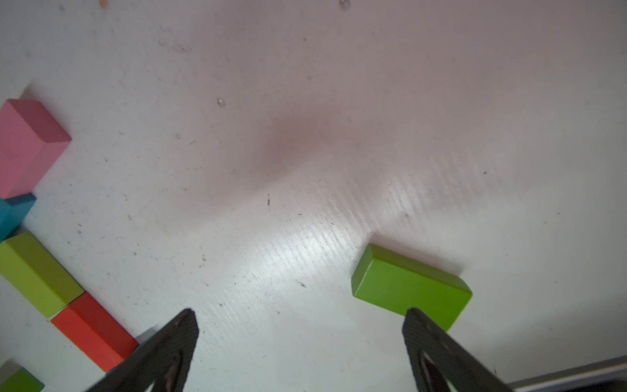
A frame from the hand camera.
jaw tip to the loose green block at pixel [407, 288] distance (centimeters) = 6.9
